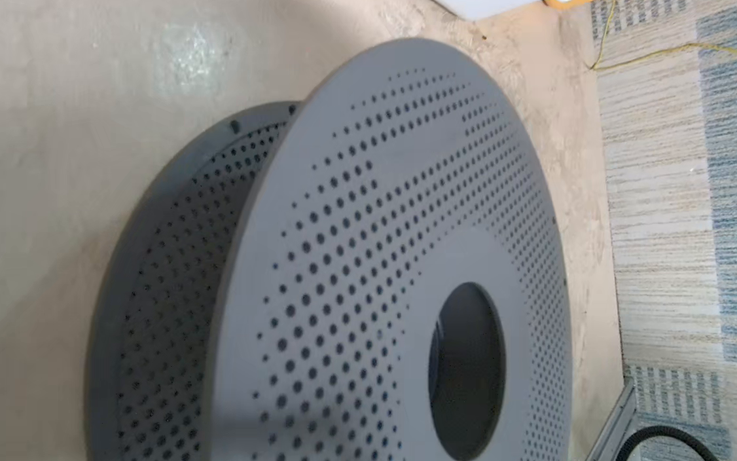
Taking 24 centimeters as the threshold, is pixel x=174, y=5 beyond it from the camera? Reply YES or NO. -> NO
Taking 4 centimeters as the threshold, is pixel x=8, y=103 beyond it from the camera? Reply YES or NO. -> YES
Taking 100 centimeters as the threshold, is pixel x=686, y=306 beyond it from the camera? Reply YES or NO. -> NO
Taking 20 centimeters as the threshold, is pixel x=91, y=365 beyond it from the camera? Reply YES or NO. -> NO
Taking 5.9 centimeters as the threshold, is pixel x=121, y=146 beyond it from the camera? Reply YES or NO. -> YES
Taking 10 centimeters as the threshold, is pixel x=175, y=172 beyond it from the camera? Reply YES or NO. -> YES
